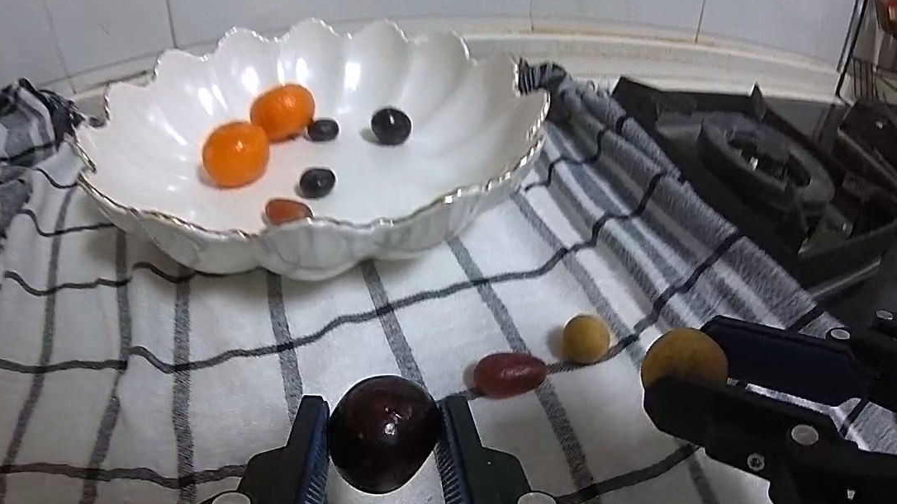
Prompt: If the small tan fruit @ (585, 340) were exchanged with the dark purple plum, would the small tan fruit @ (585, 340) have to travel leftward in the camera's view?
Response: Yes.

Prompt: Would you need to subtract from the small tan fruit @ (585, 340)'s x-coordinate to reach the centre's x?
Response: Yes.

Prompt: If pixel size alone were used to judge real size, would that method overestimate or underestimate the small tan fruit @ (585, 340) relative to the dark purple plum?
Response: Underestimate.

